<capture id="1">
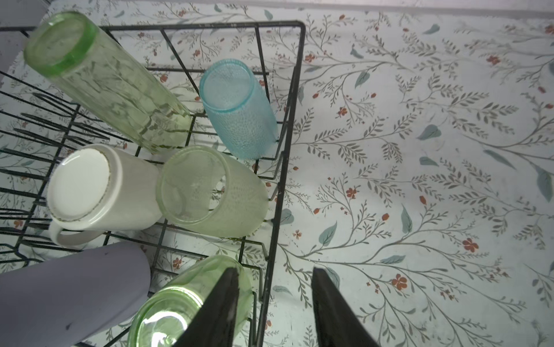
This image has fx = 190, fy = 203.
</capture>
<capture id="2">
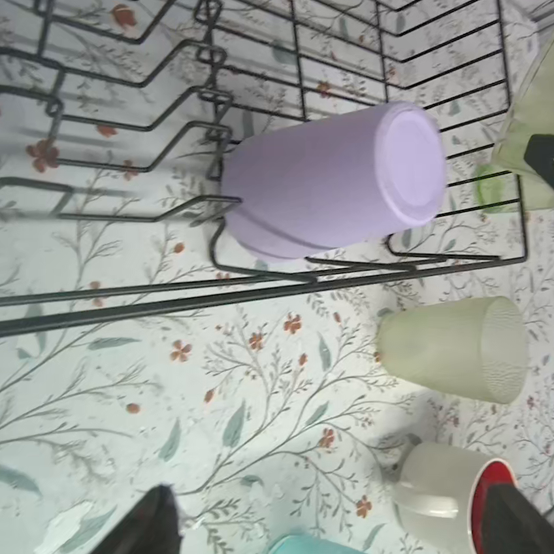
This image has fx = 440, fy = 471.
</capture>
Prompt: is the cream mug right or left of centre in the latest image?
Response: Right

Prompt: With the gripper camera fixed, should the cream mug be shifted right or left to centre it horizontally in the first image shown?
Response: Right

